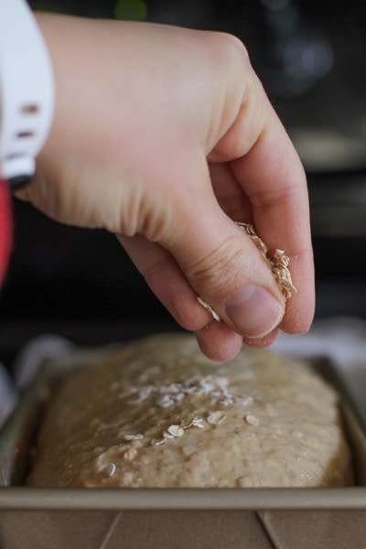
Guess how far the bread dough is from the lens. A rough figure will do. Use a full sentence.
The photo places the bread dough at a depth of 38 centimetres.
